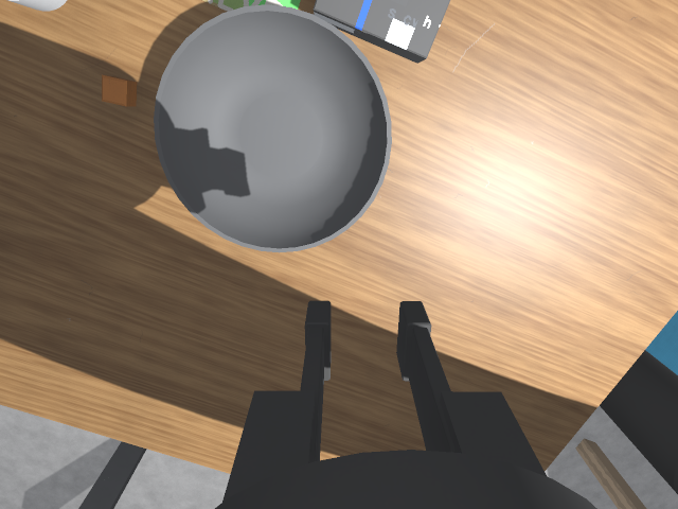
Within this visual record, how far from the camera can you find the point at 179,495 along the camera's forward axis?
5.612 ft

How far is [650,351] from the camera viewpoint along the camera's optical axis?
3.012 feet

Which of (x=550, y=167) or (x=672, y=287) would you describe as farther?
(x=672, y=287)

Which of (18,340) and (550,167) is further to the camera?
(18,340)

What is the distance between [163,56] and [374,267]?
213mm

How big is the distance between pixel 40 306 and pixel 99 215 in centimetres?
10.2

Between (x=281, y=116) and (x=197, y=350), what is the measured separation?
21.2 cm

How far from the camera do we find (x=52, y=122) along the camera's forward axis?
0.918ft

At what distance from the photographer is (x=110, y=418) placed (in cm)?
37.3

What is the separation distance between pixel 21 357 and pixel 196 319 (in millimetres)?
164

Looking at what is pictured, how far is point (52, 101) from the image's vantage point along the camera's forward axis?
0.28 meters

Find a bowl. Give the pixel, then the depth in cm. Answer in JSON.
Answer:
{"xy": [272, 128], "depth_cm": 27.8}

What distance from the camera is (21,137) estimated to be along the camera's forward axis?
0.929 ft

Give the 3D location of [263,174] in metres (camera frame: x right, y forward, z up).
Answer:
(-0.056, 0.289, 0.059)

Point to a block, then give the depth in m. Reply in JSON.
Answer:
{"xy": [119, 91], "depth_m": 0.258}

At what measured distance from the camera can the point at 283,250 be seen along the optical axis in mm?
273

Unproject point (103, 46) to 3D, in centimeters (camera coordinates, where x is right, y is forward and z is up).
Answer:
(-15.7, 26.3, 13.9)

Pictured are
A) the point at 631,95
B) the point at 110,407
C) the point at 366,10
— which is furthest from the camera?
the point at 110,407

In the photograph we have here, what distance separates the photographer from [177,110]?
0.829ft
